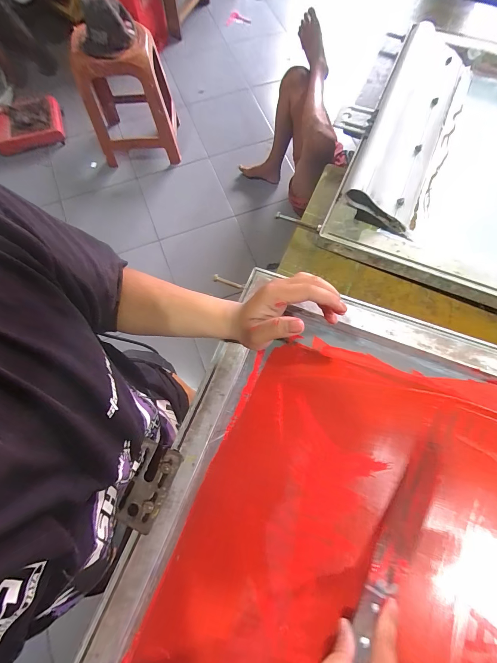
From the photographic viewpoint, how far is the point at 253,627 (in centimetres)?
29.0

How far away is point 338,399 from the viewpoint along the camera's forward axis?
0.350 metres

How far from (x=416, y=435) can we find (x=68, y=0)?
2697 mm

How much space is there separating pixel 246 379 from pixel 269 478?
0.371 feet

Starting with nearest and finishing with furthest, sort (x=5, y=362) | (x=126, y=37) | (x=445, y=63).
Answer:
(x=5, y=362), (x=445, y=63), (x=126, y=37)

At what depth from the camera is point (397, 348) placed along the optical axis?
36.1 cm

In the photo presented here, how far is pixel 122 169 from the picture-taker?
1.583 m

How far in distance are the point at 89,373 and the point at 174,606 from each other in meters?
0.256

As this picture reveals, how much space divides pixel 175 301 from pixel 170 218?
1394 mm

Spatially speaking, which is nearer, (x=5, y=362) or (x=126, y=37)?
(x=5, y=362)

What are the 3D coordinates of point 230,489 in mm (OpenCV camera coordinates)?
(-20, 176, 332)

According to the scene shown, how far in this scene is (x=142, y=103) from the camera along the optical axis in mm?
1515

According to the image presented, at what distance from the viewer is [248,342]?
0.972ft

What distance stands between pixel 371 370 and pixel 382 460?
0.099 metres

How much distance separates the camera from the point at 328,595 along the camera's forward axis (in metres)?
0.293

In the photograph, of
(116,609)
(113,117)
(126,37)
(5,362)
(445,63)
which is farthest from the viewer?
(113,117)

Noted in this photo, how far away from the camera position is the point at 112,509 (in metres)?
0.280

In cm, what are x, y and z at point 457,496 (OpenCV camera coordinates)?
(21.5, 17.0, 30.7)

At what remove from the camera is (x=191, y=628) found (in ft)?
0.961

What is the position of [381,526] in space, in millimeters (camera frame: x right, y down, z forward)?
(135, 197, 300)

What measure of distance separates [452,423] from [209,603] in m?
0.318

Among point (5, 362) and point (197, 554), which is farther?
point (197, 554)

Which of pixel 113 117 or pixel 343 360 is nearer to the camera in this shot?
pixel 343 360
